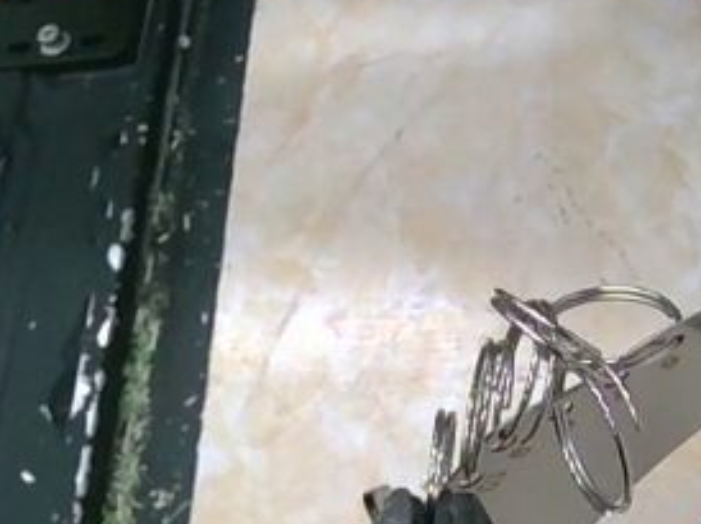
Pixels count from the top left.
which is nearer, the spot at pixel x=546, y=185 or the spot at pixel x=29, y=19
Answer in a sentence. It's the spot at pixel x=546, y=185.
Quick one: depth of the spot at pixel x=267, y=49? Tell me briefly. 46.0 cm, roughly.
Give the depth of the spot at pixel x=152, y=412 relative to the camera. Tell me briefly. 40.0 cm from the camera.
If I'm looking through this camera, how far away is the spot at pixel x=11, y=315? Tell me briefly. Roughly 41.6 cm from the viewpoint.
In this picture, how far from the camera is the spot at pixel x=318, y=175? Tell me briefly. About 41.8 cm.
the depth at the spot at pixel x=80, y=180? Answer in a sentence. I'd estimate 44.5 cm.
